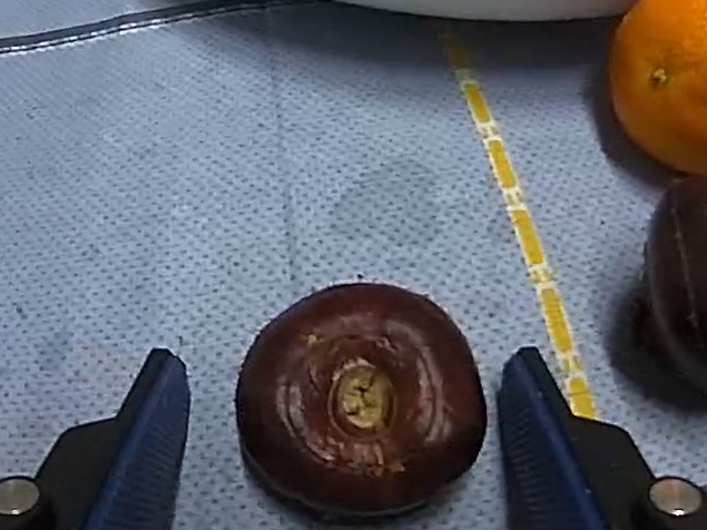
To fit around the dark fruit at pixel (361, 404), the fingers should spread 4 centimetres.
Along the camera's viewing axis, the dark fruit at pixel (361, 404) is 10 centimetres out.
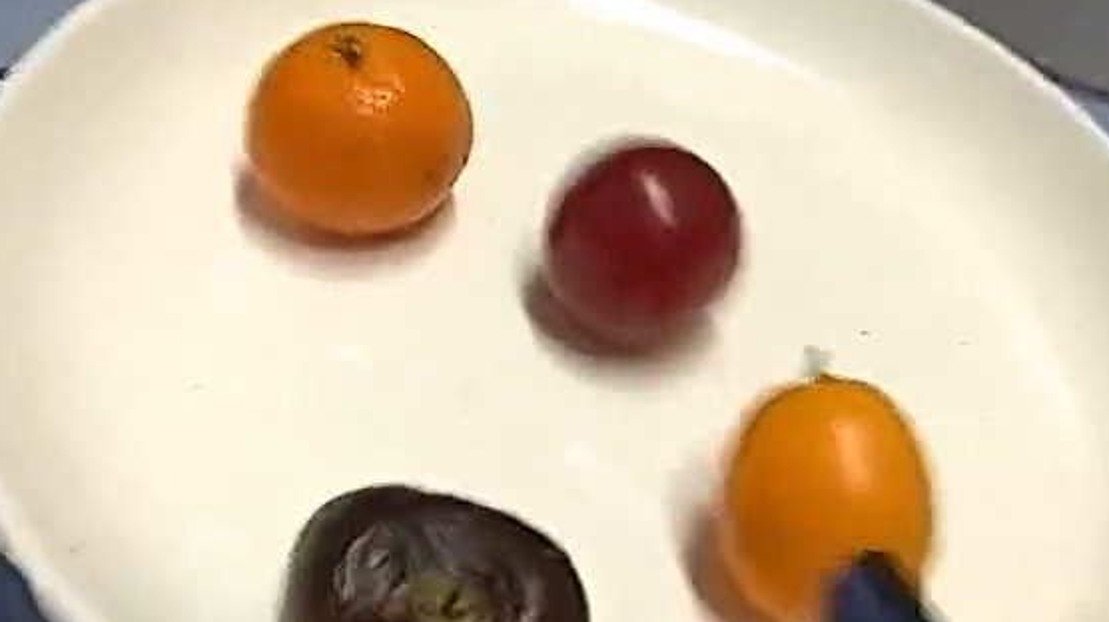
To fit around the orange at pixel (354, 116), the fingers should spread 4 centimetres.
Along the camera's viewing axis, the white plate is 22 centimetres out.
